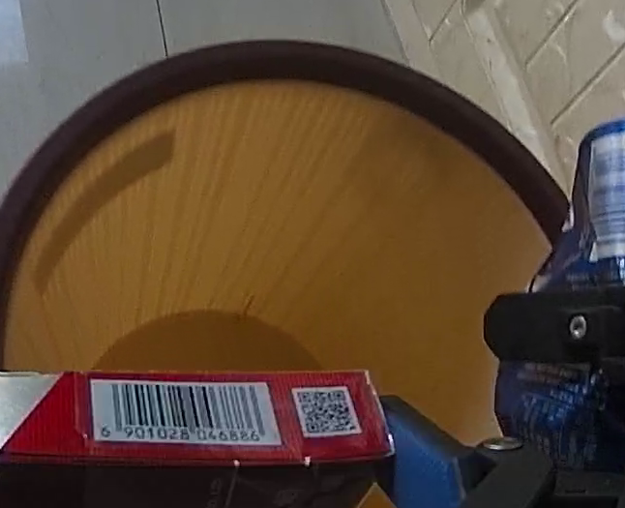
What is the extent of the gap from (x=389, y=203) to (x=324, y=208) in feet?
0.125

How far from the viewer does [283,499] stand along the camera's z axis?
0.405ft

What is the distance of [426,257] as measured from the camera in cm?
36.5

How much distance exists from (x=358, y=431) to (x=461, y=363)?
24.9 cm

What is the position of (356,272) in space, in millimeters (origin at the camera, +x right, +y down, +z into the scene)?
(25, 11, 412)

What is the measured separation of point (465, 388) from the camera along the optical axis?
362 mm

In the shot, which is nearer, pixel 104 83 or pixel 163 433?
pixel 163 433

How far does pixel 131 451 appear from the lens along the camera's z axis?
0.112 meters

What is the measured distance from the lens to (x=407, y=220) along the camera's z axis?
35.8cm

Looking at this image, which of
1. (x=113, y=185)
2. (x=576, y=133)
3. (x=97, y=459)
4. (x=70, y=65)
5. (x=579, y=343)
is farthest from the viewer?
(x=70, y=65)

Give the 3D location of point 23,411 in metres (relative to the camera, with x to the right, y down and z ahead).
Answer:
(-0.048, 0.027, 0.113)

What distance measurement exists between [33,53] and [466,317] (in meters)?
0.415

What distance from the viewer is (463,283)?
1.148ft

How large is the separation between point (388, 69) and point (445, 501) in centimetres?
21.8

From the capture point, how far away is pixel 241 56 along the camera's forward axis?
279 millimetres

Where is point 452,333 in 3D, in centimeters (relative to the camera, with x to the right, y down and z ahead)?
(7.3, 4.1, 36.9)

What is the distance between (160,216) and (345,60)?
4.78 inches

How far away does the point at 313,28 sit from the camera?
64.1 cm

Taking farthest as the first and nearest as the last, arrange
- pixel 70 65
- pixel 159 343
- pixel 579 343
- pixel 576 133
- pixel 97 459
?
pixel 70 65, pixel 159 343, pixel 576 133, pixel 579 343, pixel 97 459

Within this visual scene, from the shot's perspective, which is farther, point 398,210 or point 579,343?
point 398,210

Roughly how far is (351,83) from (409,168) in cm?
5.3

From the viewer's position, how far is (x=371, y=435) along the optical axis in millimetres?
127

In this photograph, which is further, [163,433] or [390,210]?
[390,210]
